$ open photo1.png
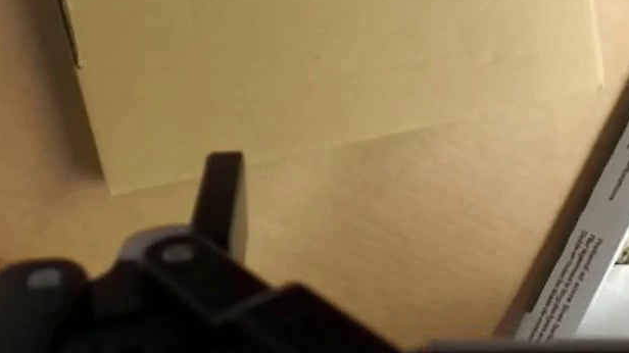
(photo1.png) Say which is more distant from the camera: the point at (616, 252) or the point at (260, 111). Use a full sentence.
Ranking the point at (616, 252) and the point at (260, 111) by depth, the farther comes out as the point at (616, 252).
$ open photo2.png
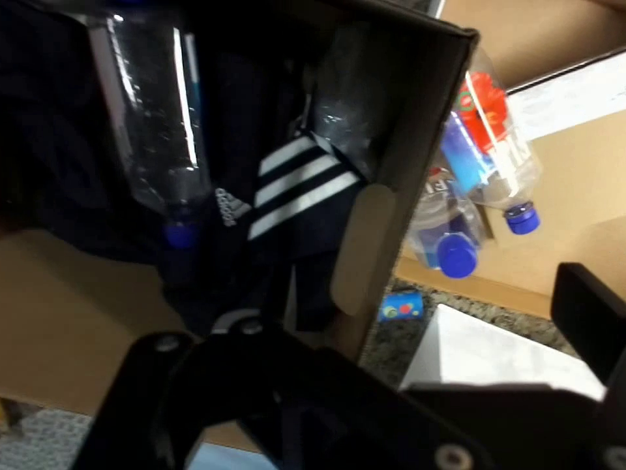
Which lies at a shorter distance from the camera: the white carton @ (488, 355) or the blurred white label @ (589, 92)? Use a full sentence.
Measured from the camera, the closer of the white carton @ (488, 355) and the blurred white label @ (589, 92) is the blurred white label.
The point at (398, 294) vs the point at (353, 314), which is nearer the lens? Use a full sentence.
Comparing how far the point at (398, 294) and the point at (353, 314) are from the camera, the nearer is the point at (353, 314).
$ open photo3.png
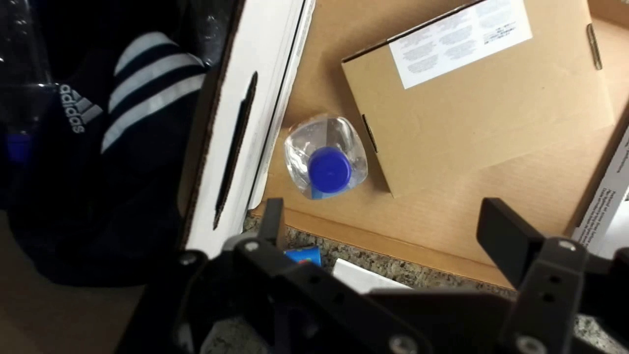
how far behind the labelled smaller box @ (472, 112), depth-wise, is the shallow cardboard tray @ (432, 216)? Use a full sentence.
Subtracting the depth of the labelled smaller box @ (472, 112) from that of the shallow cardboard tray @ (432, 216) gives 70 millimetres.
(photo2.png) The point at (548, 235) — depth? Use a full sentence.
The depth at the point at (548, 235) is 503 millimetres.
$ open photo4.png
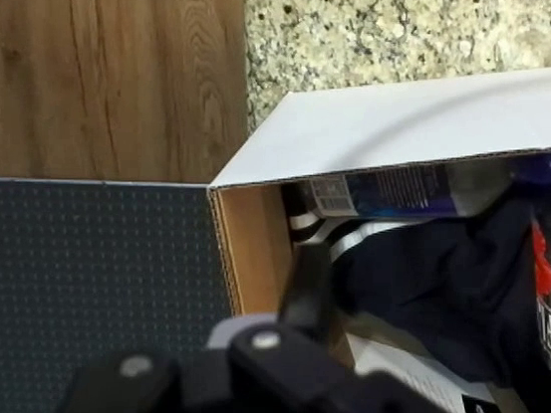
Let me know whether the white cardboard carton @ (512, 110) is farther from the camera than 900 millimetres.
No
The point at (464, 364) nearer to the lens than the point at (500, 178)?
No
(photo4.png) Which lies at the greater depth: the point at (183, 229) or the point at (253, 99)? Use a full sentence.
Of the point at (183, 229) and the point at (253, 99), the one farther from the camera is the point at (183, 229).
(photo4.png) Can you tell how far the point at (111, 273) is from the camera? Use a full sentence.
In camera coordinates, the point at (111, 273) has a depth of 1645 millimetres.
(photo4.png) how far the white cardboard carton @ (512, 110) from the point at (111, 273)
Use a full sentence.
A straight line from the white cardboard carton @ (512, 110) to the point at (111, 273) would be 1343 millimetres long.
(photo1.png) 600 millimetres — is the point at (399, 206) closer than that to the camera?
Yes
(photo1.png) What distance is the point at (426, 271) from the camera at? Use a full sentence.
The point at (426, 271) is at a depth of 415 millimetres.
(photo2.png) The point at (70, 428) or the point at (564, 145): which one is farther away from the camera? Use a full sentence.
Given the point at (70, 428) and the point at (564, 145), the farther one from the lens is the point at (70, 428).
